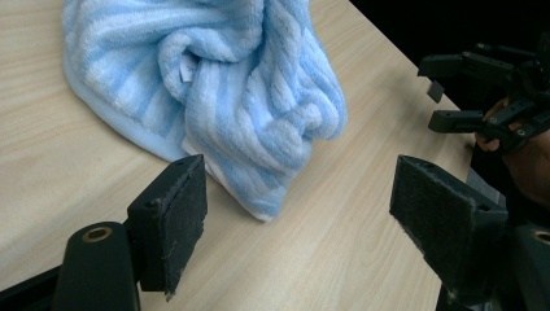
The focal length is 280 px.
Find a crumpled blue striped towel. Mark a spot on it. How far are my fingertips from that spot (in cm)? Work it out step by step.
Where the fingertips would meet: at (299, 174), depth ~ 11.4 cm
Crumpled blue striped towel: at (214, 83), depth ~ 17.2 cm
Ahead = object depth - fingertip depth = 17.2 - 11.4 = 5.8 cm
Right of the fingertips ~ -4.6 cm
Down from the fingertips ~ -5.2 cm
Straight-line distance = sqrt(ahead**2 + right**2 + down**2) = sqrt(5.8**2 + (-4.6)**2 + (-5.2)**2) = 9.0 cm
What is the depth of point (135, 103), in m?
0.169
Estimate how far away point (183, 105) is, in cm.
19.4
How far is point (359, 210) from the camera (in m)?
0.232
